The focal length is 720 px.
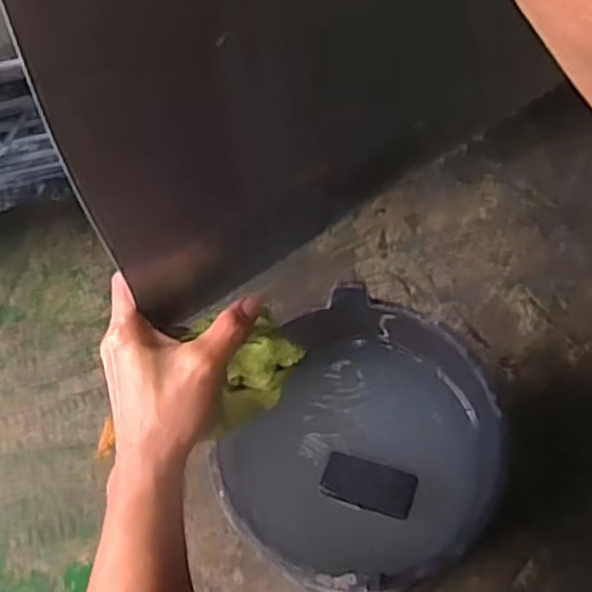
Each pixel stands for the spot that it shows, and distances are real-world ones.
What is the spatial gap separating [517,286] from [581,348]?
138mm

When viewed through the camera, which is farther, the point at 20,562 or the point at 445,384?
the point at 20,562

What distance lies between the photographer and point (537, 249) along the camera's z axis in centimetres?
116.2

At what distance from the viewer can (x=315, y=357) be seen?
865 millimetres

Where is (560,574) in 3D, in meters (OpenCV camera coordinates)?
(0.338, 0.356, 0.920)

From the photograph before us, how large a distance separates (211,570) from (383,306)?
17.00 inches

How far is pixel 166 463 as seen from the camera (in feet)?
1.525

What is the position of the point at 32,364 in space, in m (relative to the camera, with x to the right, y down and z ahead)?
(-0.402, 0.104, 1.125)

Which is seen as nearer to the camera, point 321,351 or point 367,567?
point 367,567

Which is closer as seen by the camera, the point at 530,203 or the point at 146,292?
the point at 146,292

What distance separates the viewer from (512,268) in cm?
115.5

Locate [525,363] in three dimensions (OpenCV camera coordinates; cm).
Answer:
(34.5, 10.1, 107.1)

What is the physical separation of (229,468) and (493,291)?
0.533 m

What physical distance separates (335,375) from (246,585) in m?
0.316

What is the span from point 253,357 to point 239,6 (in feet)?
0.756

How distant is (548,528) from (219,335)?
66.7 cm

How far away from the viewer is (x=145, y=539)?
45.3 centimetres

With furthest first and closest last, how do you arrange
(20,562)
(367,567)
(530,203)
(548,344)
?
(530,203)
(548,344)
(20,562)
(367,567)

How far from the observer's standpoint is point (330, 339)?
2.870 feet

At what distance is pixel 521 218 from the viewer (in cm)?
118.8

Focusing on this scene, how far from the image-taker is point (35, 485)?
103.8 centimetres

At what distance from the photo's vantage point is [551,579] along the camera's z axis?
92.0 centimetres

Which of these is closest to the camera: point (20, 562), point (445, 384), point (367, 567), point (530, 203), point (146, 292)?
point (146, 292)
